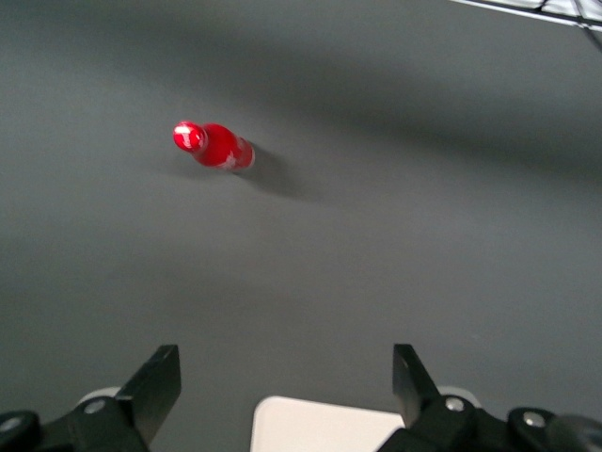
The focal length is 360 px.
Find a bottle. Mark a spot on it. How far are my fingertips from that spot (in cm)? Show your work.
Where the fingertips would meet: at (282, 351), depth: about 15.5 cm
Bottle: at (213, 146), depth: about 38.8 cm
Ahead = object depth - fingertip depth = 38.8 - 15.5 = 23.3 cm
Right of the fingertips: about -8.8 cm
Down from the fingertips: about -13.9 cm
Distance = sqrt(ahead^2 + right^2 + down^2) = sqrt(23.3^2 + (-8.8)^2 + (-13.9)^2) = 28.5 cm
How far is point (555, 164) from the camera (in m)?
0.506
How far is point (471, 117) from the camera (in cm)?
50.4
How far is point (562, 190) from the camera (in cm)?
50.9
